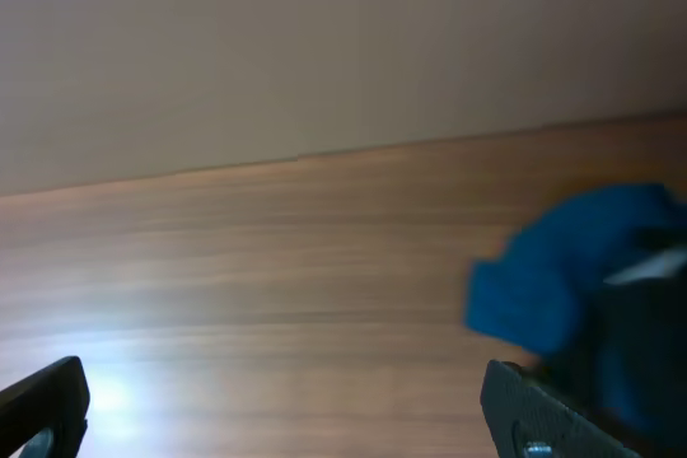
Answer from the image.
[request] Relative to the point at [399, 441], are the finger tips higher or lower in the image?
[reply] Higher
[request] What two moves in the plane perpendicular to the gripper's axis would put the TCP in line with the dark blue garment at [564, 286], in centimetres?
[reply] Right by 27.5 cm; down by 15.8 cm
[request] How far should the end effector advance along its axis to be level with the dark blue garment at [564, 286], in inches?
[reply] Around 11.3 in
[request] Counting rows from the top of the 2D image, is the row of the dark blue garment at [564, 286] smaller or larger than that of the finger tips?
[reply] Smaller
